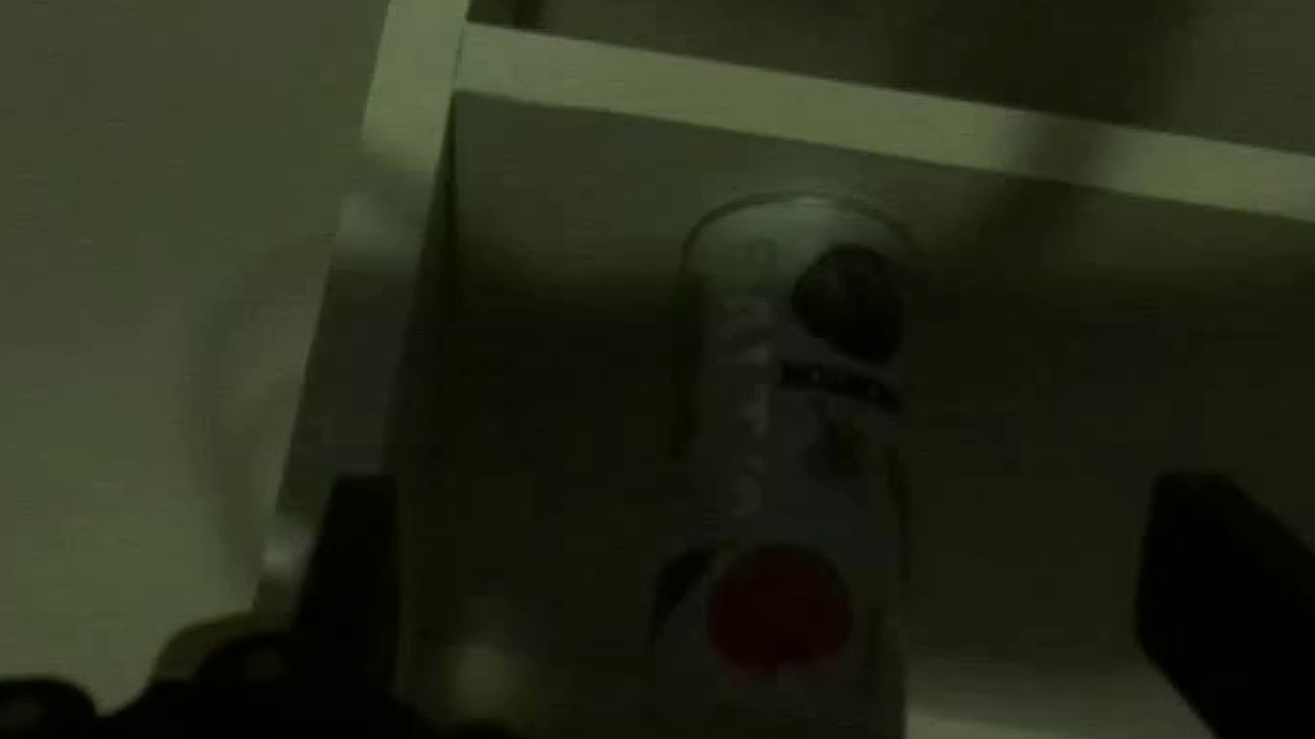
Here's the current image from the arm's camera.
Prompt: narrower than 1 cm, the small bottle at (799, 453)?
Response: no

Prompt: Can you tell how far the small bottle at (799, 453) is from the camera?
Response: 22.2 cm

